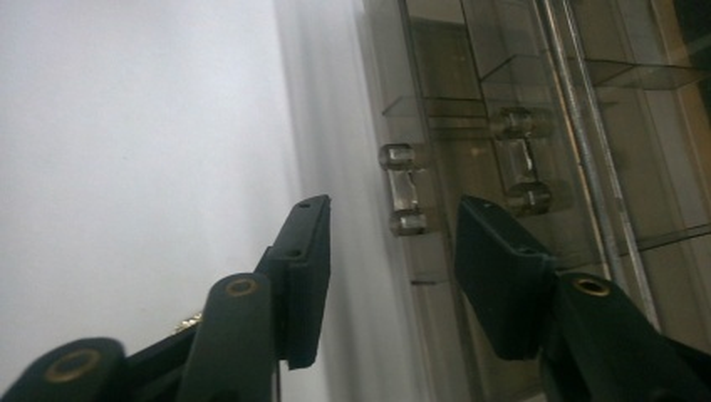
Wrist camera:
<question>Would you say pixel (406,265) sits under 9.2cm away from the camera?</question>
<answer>nope</answer>
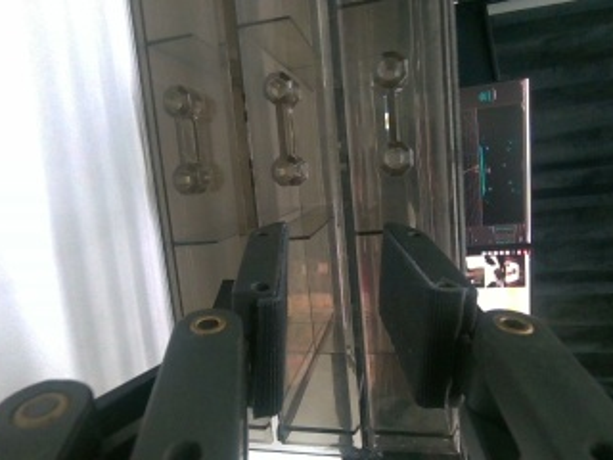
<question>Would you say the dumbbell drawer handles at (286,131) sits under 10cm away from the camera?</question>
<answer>nope</answer>
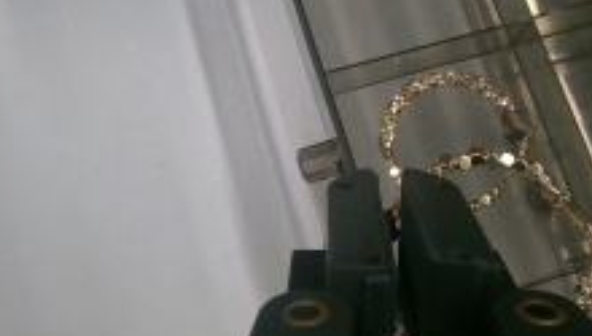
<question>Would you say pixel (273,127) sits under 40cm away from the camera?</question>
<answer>yep</answer>
